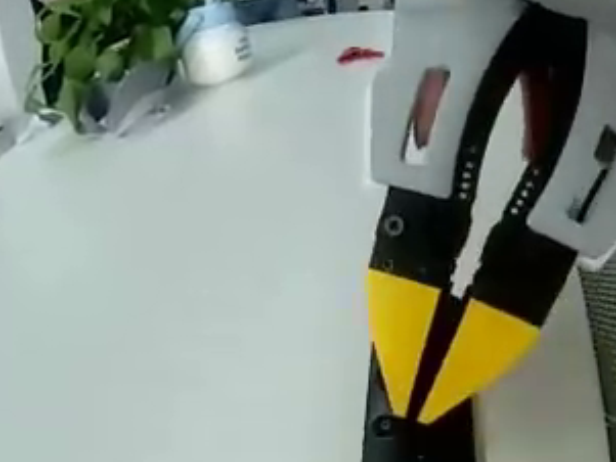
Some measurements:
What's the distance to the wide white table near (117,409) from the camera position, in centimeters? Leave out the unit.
17.5
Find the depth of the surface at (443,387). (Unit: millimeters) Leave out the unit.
107
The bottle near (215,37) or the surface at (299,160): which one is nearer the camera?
surface at (299,160)
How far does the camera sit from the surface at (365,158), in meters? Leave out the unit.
0.322
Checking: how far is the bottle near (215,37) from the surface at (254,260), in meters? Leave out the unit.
0.504
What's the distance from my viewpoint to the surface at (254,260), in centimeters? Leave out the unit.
24.0
